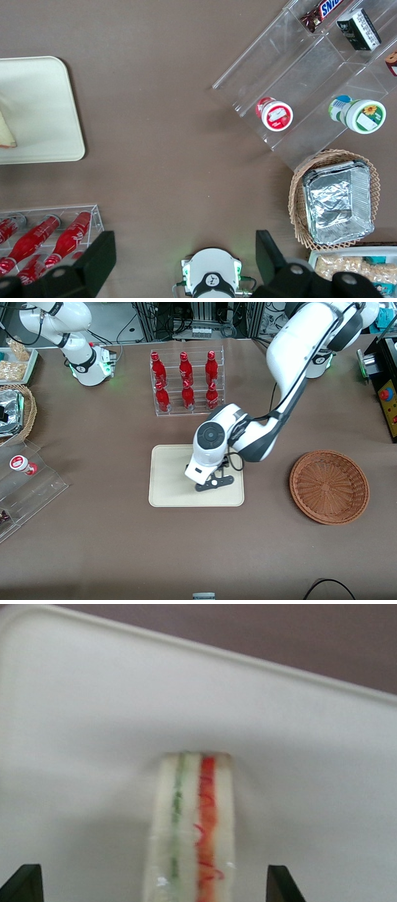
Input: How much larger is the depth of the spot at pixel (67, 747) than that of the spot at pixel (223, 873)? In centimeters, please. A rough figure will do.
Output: Approximately 6 cm.
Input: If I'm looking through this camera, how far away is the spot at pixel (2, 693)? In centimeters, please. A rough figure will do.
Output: It's roughly 26 cm from the lens.
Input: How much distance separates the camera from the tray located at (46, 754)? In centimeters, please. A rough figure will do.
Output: 27 cm, roughly.
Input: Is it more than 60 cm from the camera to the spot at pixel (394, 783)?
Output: nope
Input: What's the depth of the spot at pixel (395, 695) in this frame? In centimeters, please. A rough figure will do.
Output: About 27 cm.
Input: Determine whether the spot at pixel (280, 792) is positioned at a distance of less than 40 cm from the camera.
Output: yep
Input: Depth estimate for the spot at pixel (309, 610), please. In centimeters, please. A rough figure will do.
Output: Roughly 26 cm from the viewpoint.
